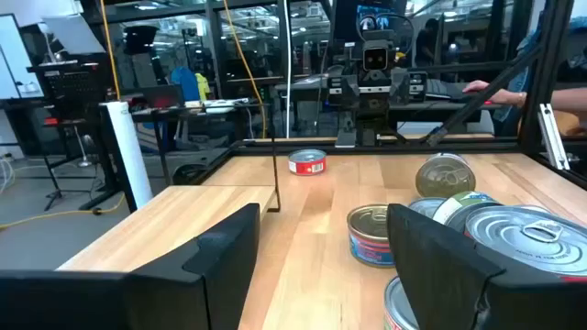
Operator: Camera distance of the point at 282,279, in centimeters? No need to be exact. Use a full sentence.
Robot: Looking through the camera, the point at 282,279 is about 34 cm away.
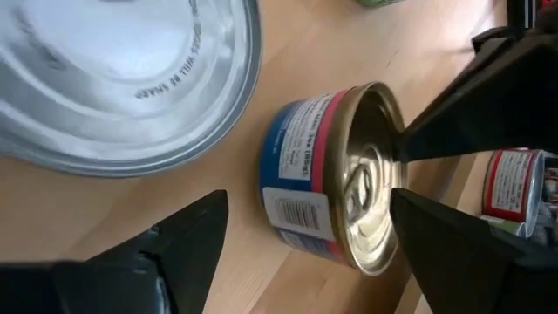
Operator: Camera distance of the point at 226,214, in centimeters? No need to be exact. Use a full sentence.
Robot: Looking through the camera, the point at 226,214 is about 11 cm away.
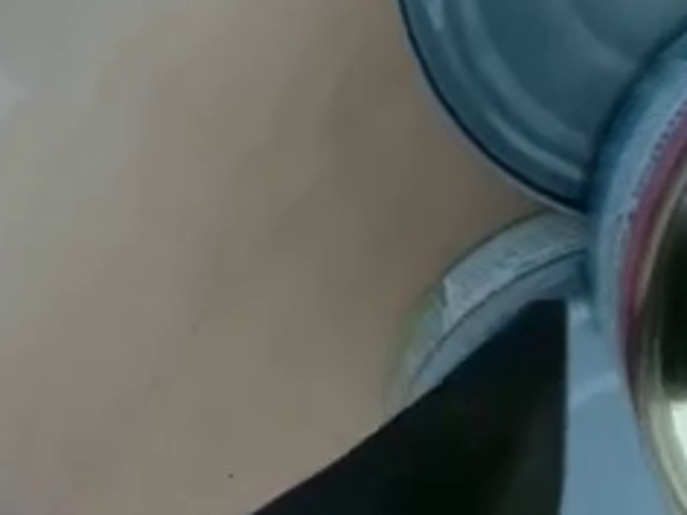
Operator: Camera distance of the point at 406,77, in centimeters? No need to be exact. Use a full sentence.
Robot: Looking through the camera, the point at 406,77 is about 16 cm away.
